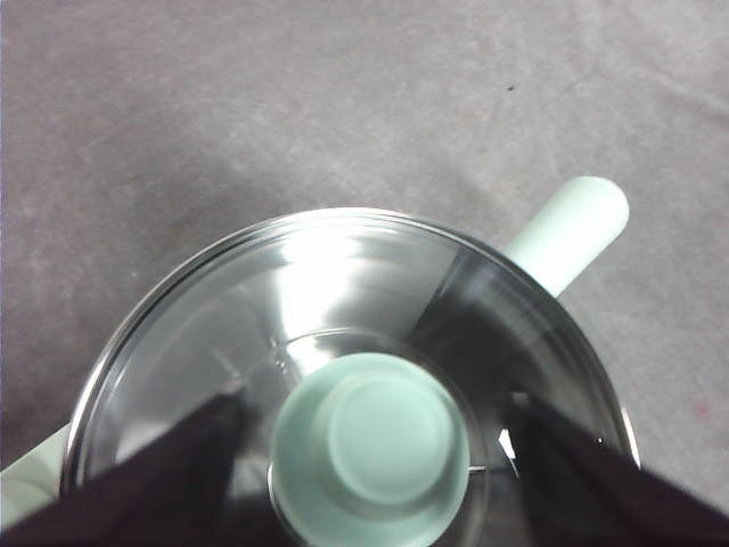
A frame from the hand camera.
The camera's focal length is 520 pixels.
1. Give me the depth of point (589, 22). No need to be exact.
approx. 0.44 meters
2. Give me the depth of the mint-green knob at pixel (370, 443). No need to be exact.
approx. 0.11 meters
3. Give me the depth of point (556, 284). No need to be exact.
approx. 0.21 meters
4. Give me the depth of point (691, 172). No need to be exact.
approx. 0.39 meters
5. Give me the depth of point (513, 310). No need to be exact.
approx. 0.17 meters
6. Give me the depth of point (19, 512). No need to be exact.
approx. 0.18 meters
